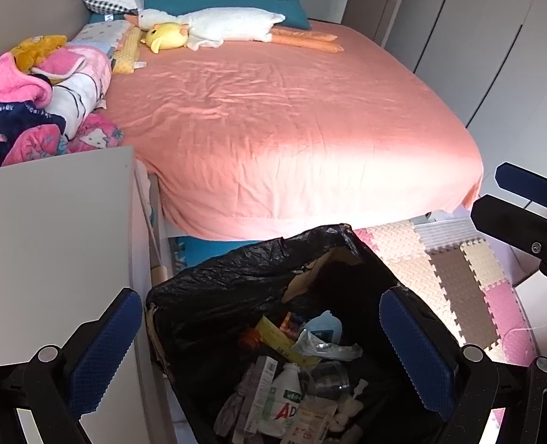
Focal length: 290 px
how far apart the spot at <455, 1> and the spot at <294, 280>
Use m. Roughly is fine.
2.44 m
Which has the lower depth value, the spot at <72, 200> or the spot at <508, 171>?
The spot at <508, 171>
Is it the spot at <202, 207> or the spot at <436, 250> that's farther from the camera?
The spot at <436, 250>
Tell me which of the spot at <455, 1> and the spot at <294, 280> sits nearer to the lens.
The spot at <294, 280>
